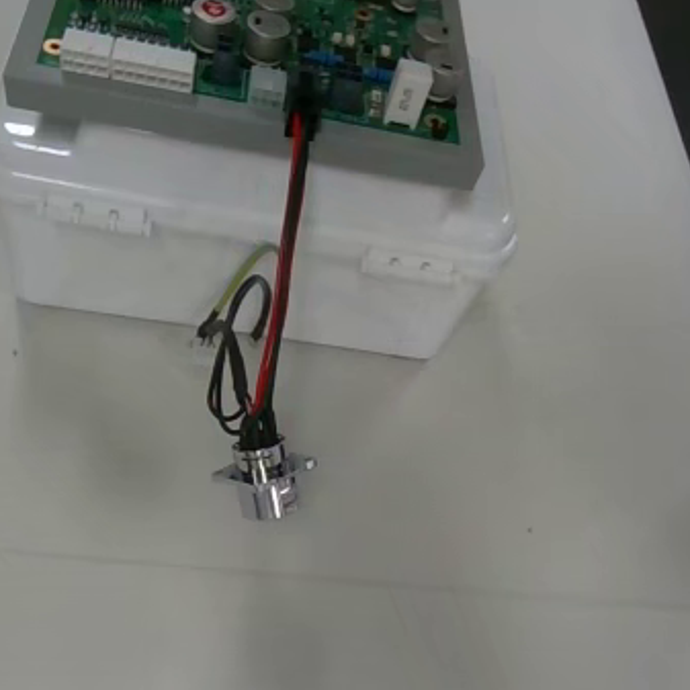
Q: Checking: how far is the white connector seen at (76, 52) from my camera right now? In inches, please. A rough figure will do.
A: 12 inches
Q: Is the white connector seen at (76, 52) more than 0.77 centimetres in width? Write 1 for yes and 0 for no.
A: 1
